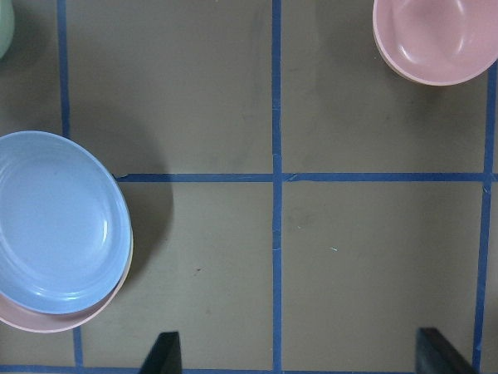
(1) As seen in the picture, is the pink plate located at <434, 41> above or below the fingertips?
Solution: above
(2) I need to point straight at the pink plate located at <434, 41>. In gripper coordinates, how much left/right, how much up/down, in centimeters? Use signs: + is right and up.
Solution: (16.9, 20.5)
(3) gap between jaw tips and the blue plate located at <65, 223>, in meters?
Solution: 0.377
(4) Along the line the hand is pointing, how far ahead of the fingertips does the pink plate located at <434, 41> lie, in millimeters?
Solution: 276
